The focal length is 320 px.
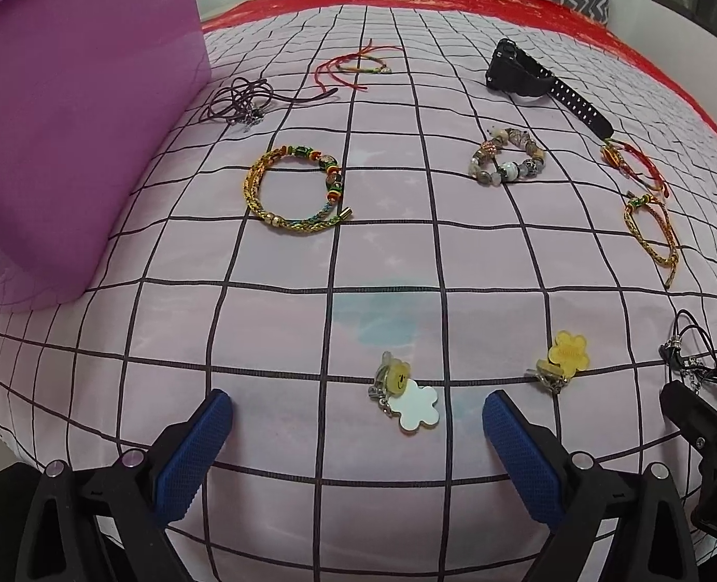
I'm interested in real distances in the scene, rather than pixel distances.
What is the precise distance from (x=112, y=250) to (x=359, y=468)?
183 mm

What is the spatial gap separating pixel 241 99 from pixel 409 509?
284 mm

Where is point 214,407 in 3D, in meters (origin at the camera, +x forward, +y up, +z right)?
(0.096, -0.040, -0.050)

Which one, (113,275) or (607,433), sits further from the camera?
(113,275)

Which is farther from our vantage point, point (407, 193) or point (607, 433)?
point (407, 193)

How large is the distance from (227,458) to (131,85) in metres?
0.241

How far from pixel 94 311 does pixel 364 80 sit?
26.5 cm

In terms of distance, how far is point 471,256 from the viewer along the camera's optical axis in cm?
13.9

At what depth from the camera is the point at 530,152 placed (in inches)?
7.04

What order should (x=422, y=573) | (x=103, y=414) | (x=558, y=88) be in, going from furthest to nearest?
(x=558, y=88), (x=103, y=414), (x=422, y=573)

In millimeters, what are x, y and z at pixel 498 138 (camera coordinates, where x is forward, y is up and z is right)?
(186, 106, 96)

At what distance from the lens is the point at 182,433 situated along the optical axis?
77mm

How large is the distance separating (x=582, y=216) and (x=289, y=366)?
0.175 metres

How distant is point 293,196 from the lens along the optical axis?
16.1 cm

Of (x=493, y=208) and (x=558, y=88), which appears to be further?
(x=558, y=88)

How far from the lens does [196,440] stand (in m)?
0.079

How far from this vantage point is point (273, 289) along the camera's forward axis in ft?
0.438

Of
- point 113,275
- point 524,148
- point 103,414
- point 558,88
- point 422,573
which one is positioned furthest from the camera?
point 558,88

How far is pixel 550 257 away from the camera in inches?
5.32

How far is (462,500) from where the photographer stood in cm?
9.2

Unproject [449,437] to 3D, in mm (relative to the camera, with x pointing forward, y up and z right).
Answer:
(103, -53, 33)

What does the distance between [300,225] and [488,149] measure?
0.414ft

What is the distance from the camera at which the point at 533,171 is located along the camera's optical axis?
0.545 ft
